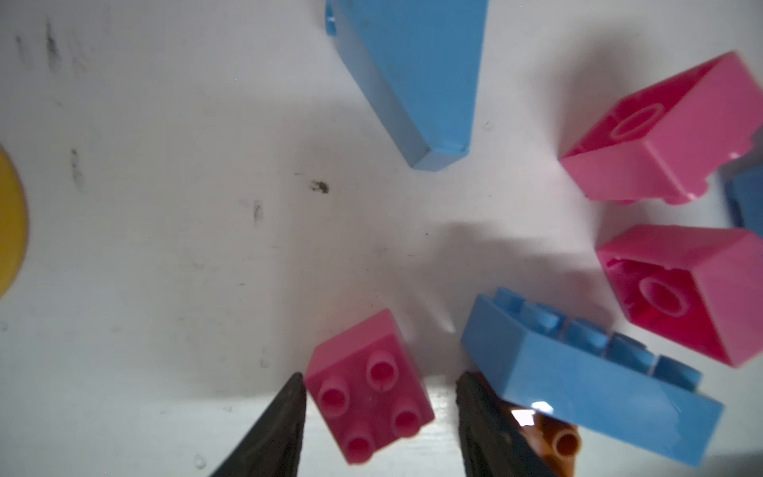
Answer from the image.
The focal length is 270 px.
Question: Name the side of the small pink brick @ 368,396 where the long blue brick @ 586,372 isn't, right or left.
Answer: left

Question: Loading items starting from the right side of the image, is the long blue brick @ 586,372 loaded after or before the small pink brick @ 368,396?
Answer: before

